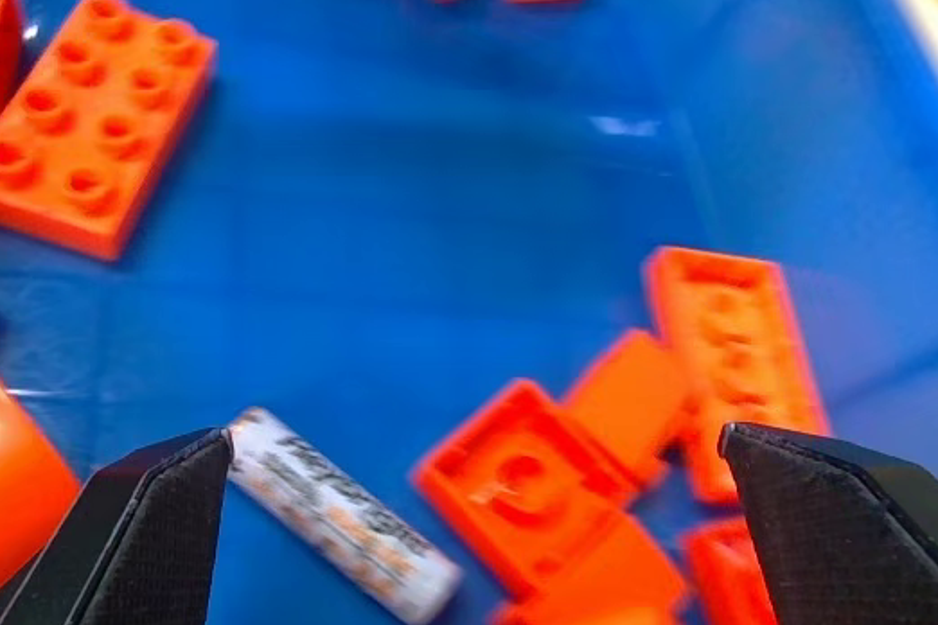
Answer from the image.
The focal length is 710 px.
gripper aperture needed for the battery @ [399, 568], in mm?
Approximately 13 mm.
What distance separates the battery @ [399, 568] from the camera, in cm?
12.5 cm from the camera.
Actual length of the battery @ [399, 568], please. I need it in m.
Probably 0.050 m.
